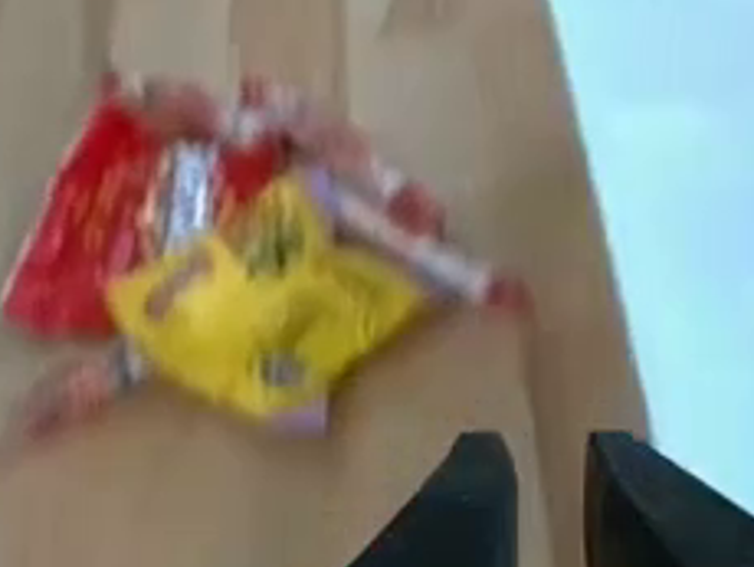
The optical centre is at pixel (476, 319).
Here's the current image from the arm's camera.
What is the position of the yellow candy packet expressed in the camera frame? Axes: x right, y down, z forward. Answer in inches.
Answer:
(-2.2, 0.0, 10.8)
